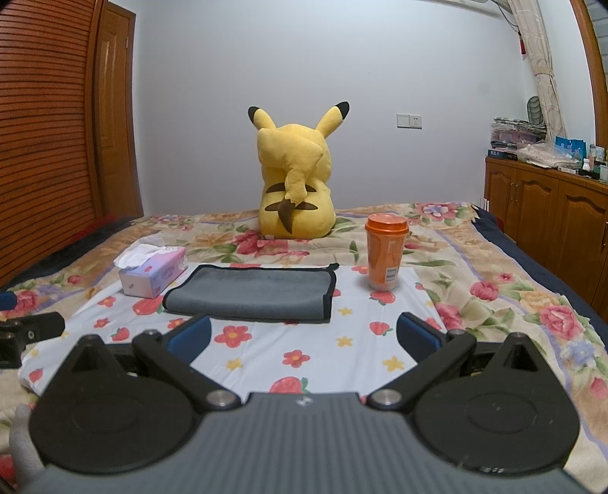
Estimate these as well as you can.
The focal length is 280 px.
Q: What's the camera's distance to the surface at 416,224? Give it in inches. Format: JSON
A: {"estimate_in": 37.7}
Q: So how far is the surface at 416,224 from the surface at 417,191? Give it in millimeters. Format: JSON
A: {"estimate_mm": 947}
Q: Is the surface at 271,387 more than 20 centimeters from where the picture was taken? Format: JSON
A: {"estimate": true}
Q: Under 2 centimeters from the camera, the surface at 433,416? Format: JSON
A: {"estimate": false}
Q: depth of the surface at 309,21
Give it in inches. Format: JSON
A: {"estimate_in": 55.4}
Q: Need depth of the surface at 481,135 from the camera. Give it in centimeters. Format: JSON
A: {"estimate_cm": 156.8}
